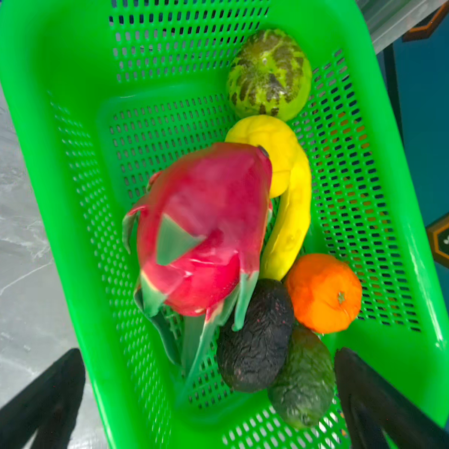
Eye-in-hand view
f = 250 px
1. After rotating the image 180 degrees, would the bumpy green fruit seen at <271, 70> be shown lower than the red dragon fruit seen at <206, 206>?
yes
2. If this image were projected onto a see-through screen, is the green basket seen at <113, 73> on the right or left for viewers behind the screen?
right
